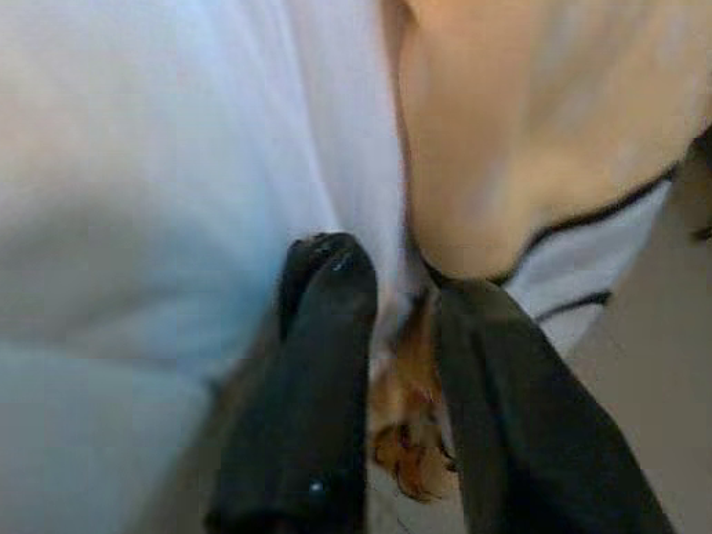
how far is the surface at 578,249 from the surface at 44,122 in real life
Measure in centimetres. 11.6
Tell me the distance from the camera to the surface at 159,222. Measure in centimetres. 7.4
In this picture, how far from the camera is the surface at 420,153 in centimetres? 9.9
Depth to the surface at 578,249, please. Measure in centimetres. 13.7
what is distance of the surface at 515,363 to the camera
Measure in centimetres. 6.9
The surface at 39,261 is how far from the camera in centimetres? 6.7
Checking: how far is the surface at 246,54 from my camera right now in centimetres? 7.8
